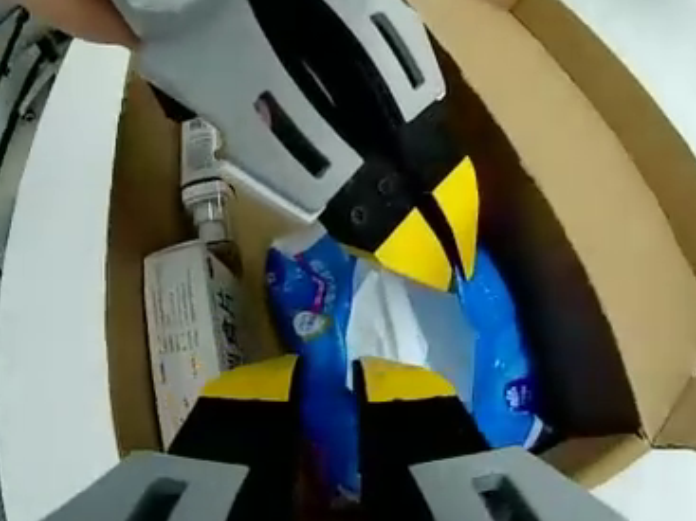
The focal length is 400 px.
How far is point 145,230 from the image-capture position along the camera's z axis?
16.2cm

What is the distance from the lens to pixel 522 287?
0.489 ft

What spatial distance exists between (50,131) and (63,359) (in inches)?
8.87

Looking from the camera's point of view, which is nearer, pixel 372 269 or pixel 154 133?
pixel 372 269

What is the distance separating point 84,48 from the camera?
339 millimetres

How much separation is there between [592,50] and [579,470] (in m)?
0.27

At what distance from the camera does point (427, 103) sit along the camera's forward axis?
116 millimetres

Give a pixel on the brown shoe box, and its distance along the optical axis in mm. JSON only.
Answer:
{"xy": [611, 114], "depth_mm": 216}

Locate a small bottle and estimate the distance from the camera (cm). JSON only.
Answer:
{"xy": [203, 171], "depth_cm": 21.0}

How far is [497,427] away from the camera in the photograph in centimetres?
13.5

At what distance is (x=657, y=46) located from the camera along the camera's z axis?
0.889ft

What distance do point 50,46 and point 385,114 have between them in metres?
2.02

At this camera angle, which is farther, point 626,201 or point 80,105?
point 80,105

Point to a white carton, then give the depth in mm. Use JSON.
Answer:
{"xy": [184, 332], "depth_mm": 140}

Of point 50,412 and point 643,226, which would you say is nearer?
point 643,226

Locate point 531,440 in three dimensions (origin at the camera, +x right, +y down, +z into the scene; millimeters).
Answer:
(69, 71, 129)

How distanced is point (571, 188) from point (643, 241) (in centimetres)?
5.9

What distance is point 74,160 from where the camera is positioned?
0.877 feet

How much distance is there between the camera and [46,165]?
0.27 meters

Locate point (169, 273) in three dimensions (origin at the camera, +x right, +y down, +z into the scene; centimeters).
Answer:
(-7.1, 0.7, 14.9)
